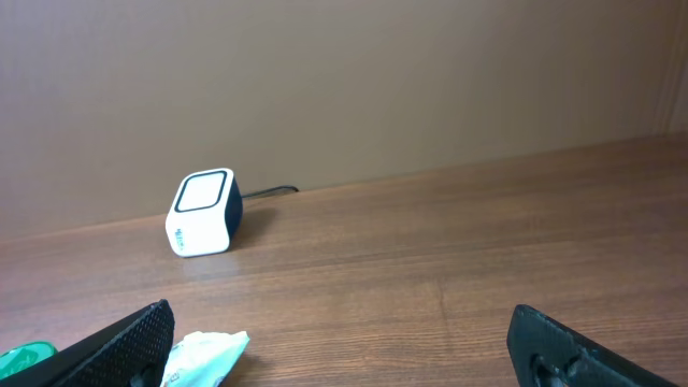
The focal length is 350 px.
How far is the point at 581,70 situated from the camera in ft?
1.803

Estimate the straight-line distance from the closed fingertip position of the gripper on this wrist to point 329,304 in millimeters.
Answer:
287

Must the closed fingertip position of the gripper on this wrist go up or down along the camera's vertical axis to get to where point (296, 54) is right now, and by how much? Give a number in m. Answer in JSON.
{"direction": "up", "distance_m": 0.250}

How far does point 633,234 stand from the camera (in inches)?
15.00

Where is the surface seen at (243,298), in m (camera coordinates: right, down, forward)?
(-0.113, 0.123, 0.404)

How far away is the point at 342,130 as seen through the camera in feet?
1.963

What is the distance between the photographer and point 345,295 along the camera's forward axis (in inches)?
14.89

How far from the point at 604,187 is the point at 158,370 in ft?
1.860

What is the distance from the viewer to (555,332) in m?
0.076

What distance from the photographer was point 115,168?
635mm

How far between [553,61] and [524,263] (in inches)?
14.11

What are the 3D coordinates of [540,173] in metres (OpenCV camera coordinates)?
(0.312, -0.029, 0.543)

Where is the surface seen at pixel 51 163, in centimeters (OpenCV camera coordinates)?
(-53.1, -5.2, 63.2)

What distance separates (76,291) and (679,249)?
728mm

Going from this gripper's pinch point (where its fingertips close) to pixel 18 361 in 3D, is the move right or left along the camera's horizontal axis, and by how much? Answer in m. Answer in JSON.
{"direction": "left", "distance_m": 0.233}

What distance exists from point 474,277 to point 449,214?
135mm

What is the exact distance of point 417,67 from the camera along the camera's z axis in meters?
0.550

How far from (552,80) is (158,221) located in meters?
0.722

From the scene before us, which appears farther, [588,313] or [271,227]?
[271,227]

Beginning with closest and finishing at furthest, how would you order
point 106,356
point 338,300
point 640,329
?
1. point 106,356
2. point 640,329
3. point 338,300

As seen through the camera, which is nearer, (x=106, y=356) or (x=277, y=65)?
(x=106, y=356)

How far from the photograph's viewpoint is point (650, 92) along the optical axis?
0.564 m

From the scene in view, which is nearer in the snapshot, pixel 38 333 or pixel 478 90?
pixel 38 333

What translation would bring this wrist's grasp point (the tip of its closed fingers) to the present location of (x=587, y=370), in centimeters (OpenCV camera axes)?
(4.7, -0.1, -2.9)

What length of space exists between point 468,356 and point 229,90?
50.4 centimetres

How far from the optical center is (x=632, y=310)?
296 millimetres

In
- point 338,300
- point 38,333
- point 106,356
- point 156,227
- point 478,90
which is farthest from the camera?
point 156,227
